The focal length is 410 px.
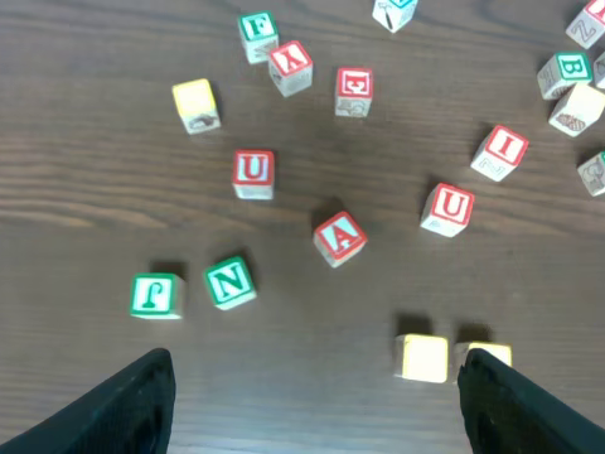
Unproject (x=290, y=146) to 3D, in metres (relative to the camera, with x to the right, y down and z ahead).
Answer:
(-0.010, -0.071, 0.367)

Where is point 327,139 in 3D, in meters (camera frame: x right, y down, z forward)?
(0.022, -0.079, 0.370)

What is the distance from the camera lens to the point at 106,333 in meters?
0.318

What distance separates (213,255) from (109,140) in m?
0.143

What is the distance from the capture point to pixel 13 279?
12.93 inches

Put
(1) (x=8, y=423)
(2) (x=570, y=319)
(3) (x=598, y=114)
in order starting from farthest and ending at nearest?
(3) (x=598, y=114)
(2) (x=570, y=319)
(1) (x=8, y=423)

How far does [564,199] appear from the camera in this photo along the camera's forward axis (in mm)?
356

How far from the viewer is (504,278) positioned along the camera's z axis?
0.336m

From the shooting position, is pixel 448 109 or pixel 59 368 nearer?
pixel 59 368

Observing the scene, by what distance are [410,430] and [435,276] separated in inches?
4.70

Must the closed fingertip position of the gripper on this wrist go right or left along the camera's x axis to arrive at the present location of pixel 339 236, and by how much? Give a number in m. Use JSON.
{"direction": "right", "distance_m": 0.027}

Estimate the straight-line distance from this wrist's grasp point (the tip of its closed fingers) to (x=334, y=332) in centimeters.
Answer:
23.2

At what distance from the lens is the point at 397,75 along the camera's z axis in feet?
1.285

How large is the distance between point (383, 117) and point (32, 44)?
341 millimetres

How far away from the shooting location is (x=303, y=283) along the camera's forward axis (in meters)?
0.332

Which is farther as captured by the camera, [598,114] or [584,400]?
[598,114]

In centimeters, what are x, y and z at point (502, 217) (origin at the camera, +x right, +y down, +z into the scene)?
(17.4, -0.8, 35.1)

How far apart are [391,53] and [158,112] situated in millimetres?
229

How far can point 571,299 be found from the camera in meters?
0.331

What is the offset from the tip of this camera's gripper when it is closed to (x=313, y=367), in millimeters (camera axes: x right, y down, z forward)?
(7, 74, 218)

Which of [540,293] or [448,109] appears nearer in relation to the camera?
[540,293]

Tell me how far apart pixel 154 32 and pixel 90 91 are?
85 mm

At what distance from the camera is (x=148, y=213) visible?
1.137 ft

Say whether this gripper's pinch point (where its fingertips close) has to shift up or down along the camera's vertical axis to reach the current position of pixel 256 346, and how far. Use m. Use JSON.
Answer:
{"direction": "down", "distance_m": 0.058}

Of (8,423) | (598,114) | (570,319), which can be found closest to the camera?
(8,423)

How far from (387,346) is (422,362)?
3.7cm

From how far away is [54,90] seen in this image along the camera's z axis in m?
0.380
